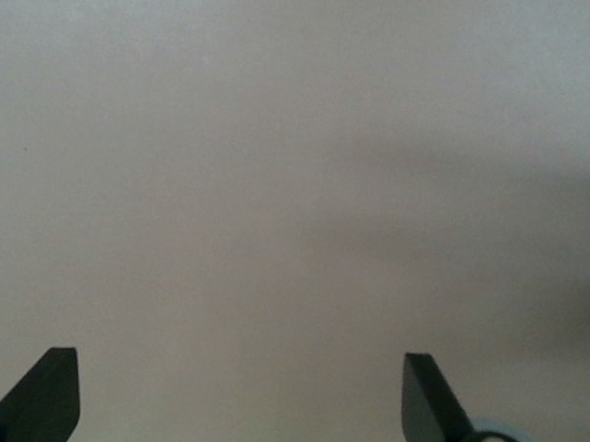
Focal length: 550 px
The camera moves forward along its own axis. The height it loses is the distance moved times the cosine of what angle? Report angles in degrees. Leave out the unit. 16
